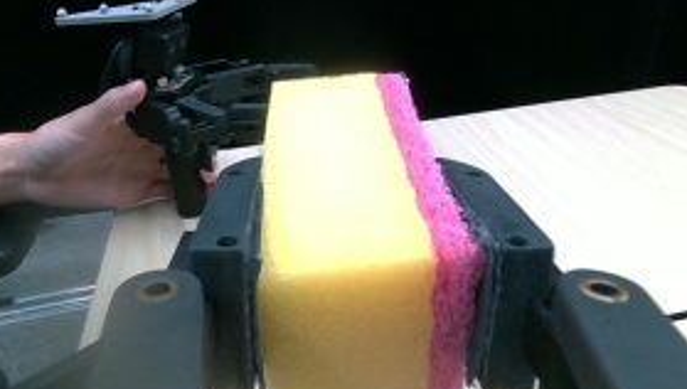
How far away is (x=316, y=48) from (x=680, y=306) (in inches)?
35.70

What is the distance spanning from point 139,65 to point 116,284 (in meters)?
0.147

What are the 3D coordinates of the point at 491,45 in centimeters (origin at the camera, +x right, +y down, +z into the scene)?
(32.3, -32.8, 118.6)

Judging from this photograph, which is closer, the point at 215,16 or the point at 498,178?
the point at 498,178

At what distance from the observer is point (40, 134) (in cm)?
35.8

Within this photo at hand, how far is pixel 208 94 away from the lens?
15.00 inches

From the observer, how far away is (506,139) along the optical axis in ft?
1.645

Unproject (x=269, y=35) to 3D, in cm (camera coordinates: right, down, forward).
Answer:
(-15.1, -32.4, 106.8)

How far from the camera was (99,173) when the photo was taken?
1.296ft

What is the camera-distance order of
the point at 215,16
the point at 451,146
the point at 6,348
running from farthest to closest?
the point at 6,348 → the point at 215,16 → the point at 451,146

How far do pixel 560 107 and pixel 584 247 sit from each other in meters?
0.245

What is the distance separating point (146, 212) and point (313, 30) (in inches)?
29.77

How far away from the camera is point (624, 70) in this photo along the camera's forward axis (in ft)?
4.245

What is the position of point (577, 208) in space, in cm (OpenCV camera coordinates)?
(16.9, 0.9, 40.1)

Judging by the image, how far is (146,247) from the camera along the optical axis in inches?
14.98

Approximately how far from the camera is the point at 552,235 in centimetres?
37.3

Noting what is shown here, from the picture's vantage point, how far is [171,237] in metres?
0.389

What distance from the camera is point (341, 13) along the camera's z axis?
3.534 ft

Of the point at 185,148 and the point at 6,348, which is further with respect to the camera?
the point at 6,348

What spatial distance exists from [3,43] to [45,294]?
686mm

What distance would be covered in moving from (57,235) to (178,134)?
150.0 cm

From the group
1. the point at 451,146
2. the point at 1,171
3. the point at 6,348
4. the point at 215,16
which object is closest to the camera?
the point at 1,171

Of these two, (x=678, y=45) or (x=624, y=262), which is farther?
(x=678, y=45)
